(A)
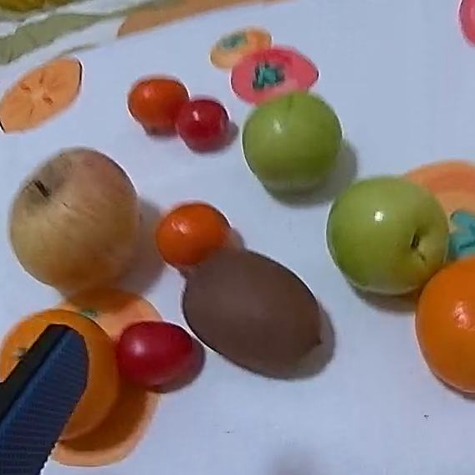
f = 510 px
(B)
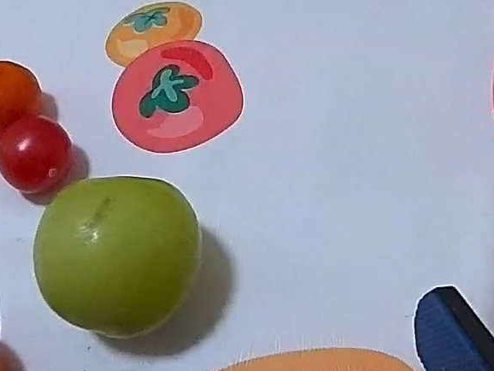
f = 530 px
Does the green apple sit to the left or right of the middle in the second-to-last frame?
Right.
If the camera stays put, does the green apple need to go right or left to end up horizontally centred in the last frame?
Right.
